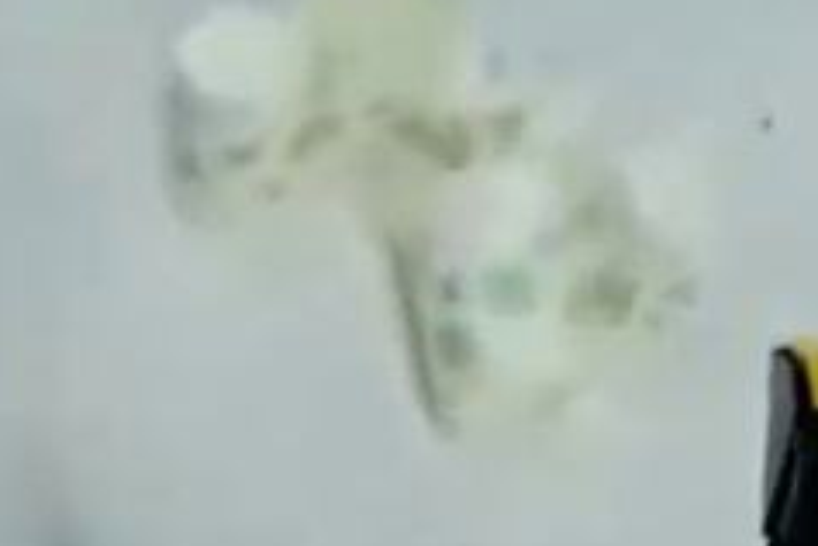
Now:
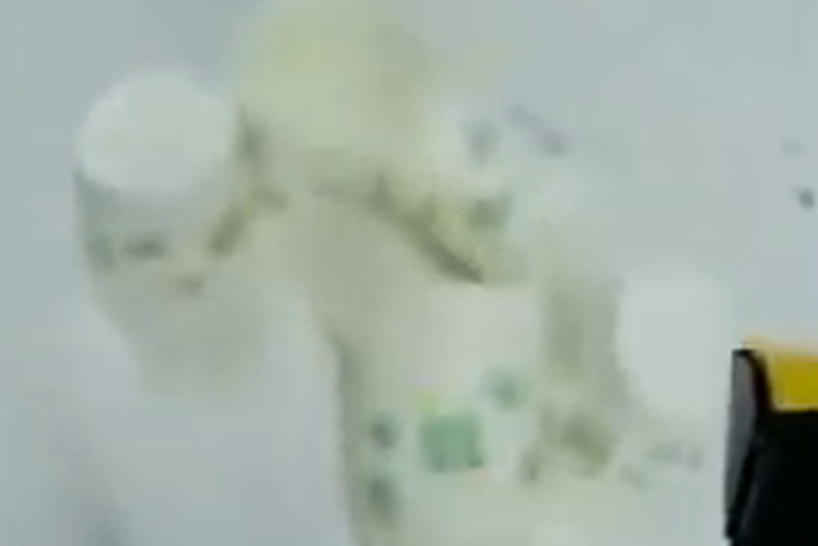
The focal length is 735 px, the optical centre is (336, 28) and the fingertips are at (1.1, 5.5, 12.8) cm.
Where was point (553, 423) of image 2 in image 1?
[585, 281]
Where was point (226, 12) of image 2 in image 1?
out of view
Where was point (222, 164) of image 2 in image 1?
[300, 86]
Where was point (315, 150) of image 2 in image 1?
[365, 80]
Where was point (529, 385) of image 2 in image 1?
[563, 248]
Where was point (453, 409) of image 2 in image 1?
[508, 266]
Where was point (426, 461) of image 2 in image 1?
[487, 307]
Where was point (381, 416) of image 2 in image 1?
[446, 276]
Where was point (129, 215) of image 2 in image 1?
[229, 126]
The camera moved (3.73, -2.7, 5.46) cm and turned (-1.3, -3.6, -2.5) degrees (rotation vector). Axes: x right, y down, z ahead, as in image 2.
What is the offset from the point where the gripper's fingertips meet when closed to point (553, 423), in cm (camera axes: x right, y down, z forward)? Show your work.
Match in image 1: (585, 281)
Lens distortion: too large to triangulate
Depth ≈ 18.9 cm
Right of the camera ≈ 6.5 cm
Down from the camera ≈ 11.8 cm
Offset = (right, down, depth) - fingertips = (6.5, 11.8, 18.9) - (1.1, 5.5, 12.8) = (5.4, 6.3, 6.1) cm
Between the fingers? no
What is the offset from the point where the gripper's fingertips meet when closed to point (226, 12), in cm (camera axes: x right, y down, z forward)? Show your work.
Match in image 1: out of view, so can't triangulate
Depth ≈ 37.4 cm
Right of the camera = (x - centre x) · depth / focal length = (226 - 336) · 37.4 / 735 = -5.6 cm
Down from the camera = (y - centre y) · depth / focal length = (12 - 28) · 37.4 / 735 = -0.8 cm
Offset = (right, down, depth) - fingertips = (-5.6, -0.8, 37.4) - (1.1, 5.5, 12.8) = (-6.7, -6.3, 24.6) cm
Between the fingers? no
